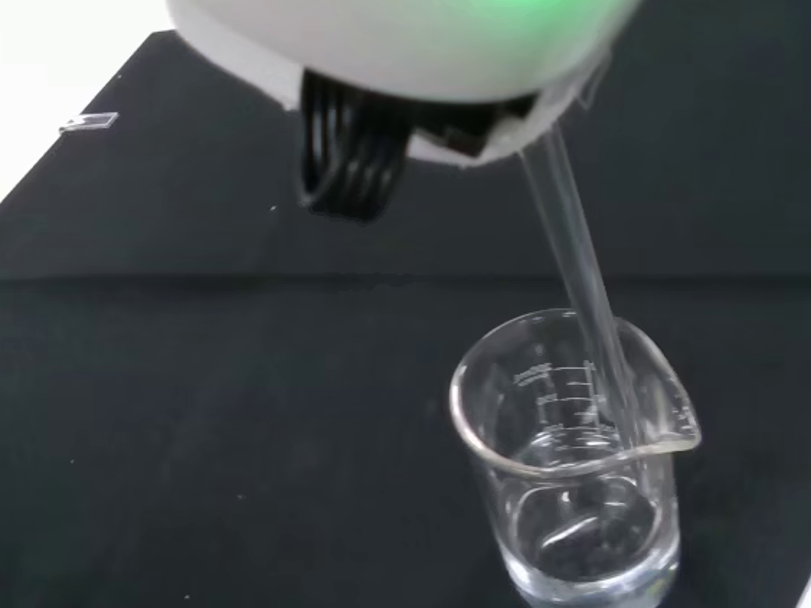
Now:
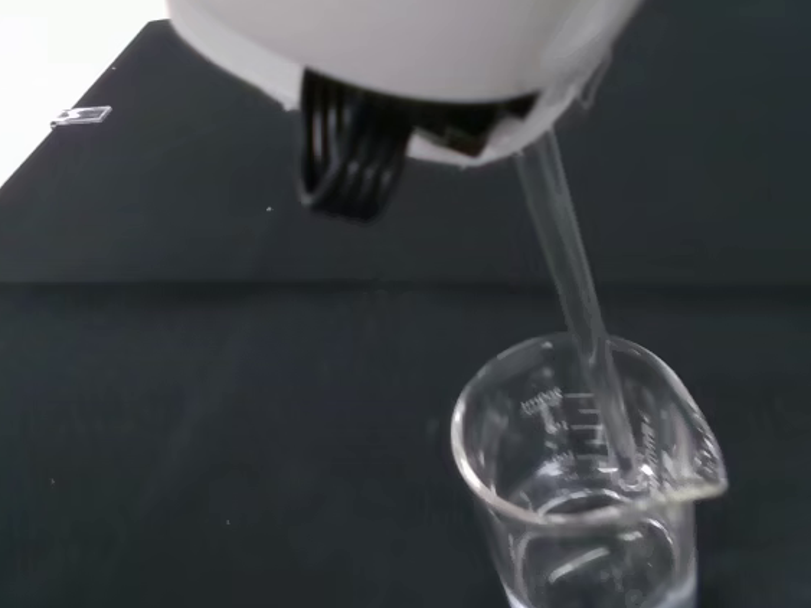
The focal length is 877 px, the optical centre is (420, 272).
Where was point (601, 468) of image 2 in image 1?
[589, 440]
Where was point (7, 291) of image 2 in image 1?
[23, 288]
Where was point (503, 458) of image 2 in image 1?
[500, 429]
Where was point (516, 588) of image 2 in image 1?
[510, 543]
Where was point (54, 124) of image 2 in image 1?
[62, 130]
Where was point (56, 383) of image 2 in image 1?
[74, 373]
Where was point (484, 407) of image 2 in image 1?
[482, 377]
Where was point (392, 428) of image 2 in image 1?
[394, 409]
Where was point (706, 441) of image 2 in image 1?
[683, 404]
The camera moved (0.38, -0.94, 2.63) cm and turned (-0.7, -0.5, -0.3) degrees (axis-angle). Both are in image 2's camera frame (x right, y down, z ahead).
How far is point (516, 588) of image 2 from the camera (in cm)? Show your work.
Match in image 1: (510, 543)
Lens distortion: small
Without the rotation = (510, 543) rotated by (0.7, 0.5, 0.3) degrees = (516, 532)
Shift in y = 532 − 588 = -56 px
Pixels from centre = 532 − 272 = 260 px
Depth = (focal length × move down − pixels from centre × move ahead) ÷ shift = (877 × (-0.94) − 260 × 2.63) ÷ (-56) = (-824.38 − 683.8) ÷ (-56) = -1508.18 ÷ (-56) = 26.9 cm
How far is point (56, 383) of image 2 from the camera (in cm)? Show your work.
Match in image 1: (74, 373)
Lens distortion: small
Without the rotation = (74, 373) rotated by (0.7, 0.5, 0.3) degrees = (83, 360)
Shift in x = 83 − 56 = 27 px
Pixels from centre = 83 − 420 = -337 px
Depth = (focal length × move right − pixels from centre × move ahead) ÷ shift = (877 × 0.38 − (-337) × 2.63) ÷ 27 = (333.26 − (-886.31)) ÷ 27 = 1219.57 ÷ 27 = 45.2 cm
